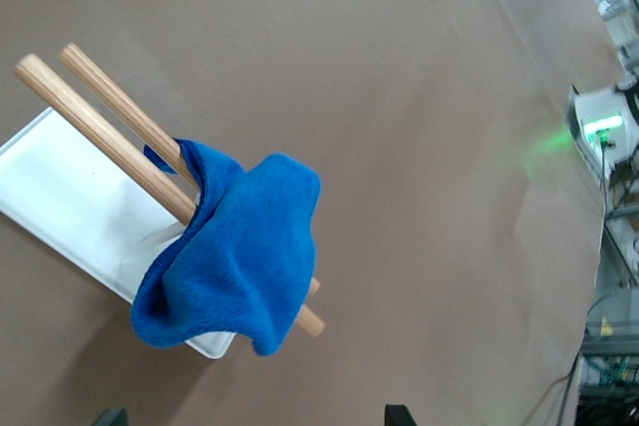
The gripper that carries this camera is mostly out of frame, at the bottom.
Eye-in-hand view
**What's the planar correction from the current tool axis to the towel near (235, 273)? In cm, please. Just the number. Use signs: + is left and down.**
(+1.5, -4.5)

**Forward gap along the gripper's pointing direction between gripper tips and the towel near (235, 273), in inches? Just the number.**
2.4

